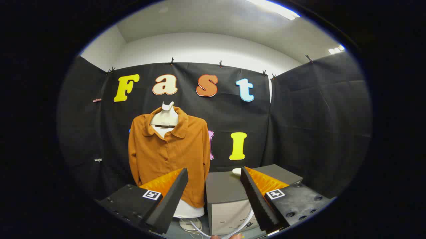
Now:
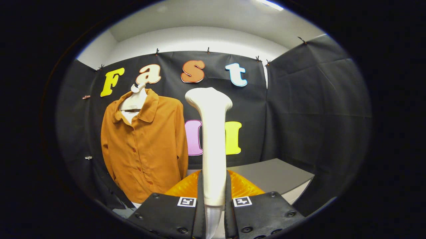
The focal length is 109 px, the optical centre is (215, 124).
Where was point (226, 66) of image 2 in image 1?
[236, 82]
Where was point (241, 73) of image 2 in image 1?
[249, 88]
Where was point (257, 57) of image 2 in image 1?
[263, 72]
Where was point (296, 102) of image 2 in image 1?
[295, 118]
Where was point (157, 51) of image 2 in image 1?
[172, 60]
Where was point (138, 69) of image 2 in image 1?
[154, 78]
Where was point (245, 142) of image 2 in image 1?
[249, 149]
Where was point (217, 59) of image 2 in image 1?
[228, 73]
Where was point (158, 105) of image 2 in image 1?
[188, 124]
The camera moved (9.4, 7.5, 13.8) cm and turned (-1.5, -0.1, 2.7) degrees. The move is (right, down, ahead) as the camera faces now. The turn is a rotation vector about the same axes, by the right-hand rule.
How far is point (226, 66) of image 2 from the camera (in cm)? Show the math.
Match in image 1: (236, 82)
Lens distortion: too large to triangulate
Depth ≈ 86.0 cm
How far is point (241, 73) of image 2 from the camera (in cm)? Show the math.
Match in image 1: (249, 88)
Lens distortion: too large to triangulate
Depth ≈ 89.8 cm
